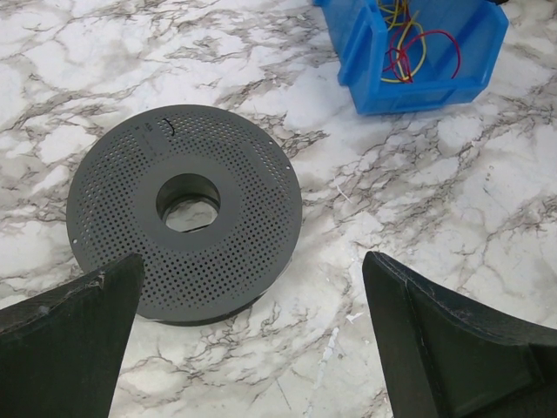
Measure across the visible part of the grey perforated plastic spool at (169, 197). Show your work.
Real span ≈ 19.7 cm
Endpoints: (98, 142), (274, 280)
Span in pixels = √((274 - 98)² + (280 - 142)²) = 224 px
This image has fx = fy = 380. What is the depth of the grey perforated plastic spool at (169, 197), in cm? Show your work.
Distance = focal length × real span / span in pixels = 380 × 19.7 / 224 = 33.4 cm
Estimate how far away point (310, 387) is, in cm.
34.9
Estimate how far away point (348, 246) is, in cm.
40.3
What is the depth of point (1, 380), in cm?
6.9
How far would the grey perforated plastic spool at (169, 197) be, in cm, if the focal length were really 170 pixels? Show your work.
Distance = focal length × real span / span in pixels = 170 × 19.7 / 224 = 15.0 cm
